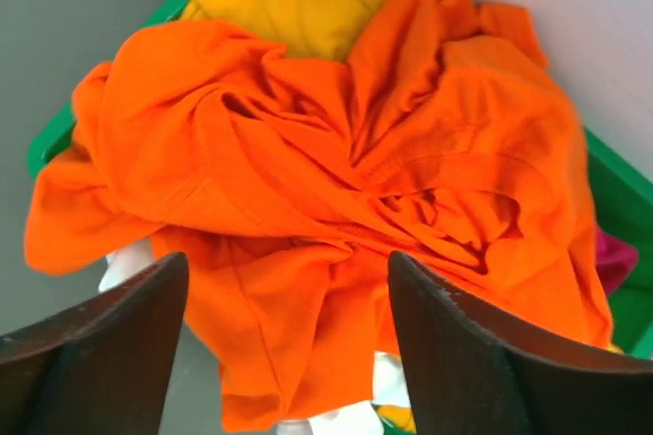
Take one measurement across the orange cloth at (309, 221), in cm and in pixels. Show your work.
Physical size ≈ 19.5 cm
Endpoints: (273, 43), (347, 404)
Apparent size = √((347 - 273)² + (404 - 43)²) = 369 px
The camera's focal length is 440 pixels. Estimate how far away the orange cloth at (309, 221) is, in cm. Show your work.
Distance from the camera = focal length · physical size / apparent size = 440 · 19.5 / 369 = 23.3 cm
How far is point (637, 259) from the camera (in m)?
0.308
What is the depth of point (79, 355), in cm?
7.0
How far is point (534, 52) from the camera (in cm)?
24.3
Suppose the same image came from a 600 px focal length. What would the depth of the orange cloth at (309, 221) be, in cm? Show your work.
Distance from the camera = focal length · physical size / apparent size = 600 · 19.5 / 369 = 31.7 cm
